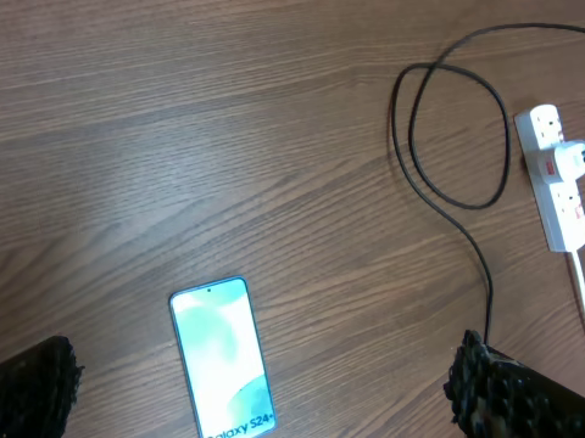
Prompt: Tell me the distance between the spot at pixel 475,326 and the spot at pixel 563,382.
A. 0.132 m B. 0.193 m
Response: B.

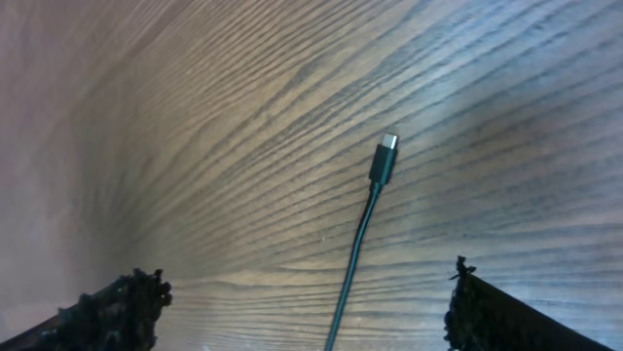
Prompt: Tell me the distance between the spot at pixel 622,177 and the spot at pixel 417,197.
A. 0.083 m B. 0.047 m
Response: A.

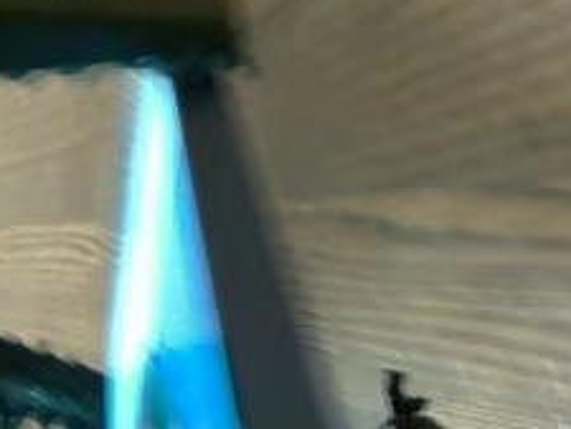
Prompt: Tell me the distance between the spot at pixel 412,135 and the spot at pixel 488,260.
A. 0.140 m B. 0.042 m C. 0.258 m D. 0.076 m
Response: B.

